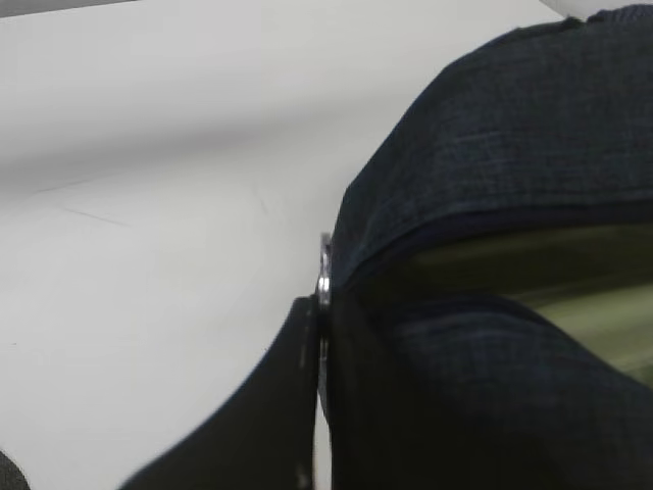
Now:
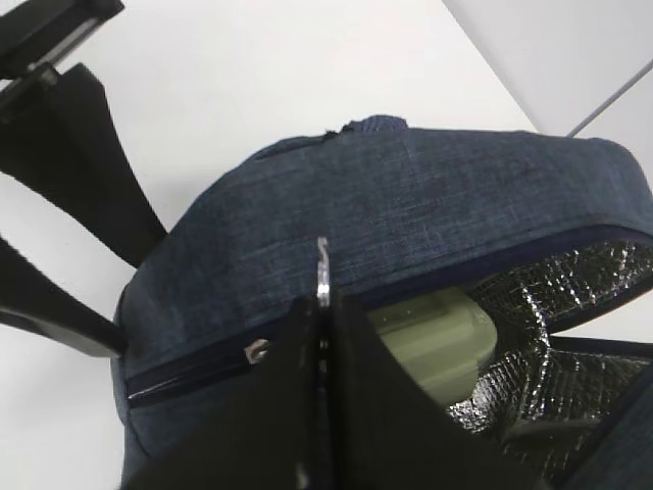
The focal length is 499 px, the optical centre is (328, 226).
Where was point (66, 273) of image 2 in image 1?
[256, 297]
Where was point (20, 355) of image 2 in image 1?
[224, 379]
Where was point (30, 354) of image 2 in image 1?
[233, 378]
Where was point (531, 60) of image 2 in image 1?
out of view
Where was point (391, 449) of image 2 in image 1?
on the gripper
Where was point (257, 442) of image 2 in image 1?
on the gripper
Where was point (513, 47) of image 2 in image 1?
out of view
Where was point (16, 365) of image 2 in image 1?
[221, 390]
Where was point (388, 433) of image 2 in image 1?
on the gripper
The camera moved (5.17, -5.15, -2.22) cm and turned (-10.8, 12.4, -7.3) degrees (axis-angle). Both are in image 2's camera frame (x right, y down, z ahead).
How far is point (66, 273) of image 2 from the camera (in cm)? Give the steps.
Same point in image 1: (256, 297)
Lens distortion: small
With the camera's turn undone = (256, 297) rotated by (10.8, -12.4, 7.3) degrees = (138, 186)
Disparity in y = 186 - 273 = -87 px
Pixels from centre = 186 - 226 = -40 px
Depth = (focal length * move down - pixels from centre * move ahead) / disparity = (499 * (-5.15) - (-40) * (-2.22)) / (-87) = (-2569.85 - 88.8) / (-87) = -2658.65 / (-87) = 30.6 cm
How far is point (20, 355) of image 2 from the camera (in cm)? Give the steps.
Same point in image 1: (224, 379)
Lens distortion: small
With the camera's turn undone = (224, 379) rotated by (10.8, -12.4, 7.3) degrees = (97, 266)
Disparity in y = 266 - 355 = -89 px
Pixels from centre = 266 - 226 = 40 px
Depth = (focal length * move down - pixels from centre * move ahead) / disparity = (499 * (-5.15) - 40 * (-2.22)) / (-89) = (-2569.85 - (-88.8)) / (-89) = -2481.05 / (-89) = 27.9 cm
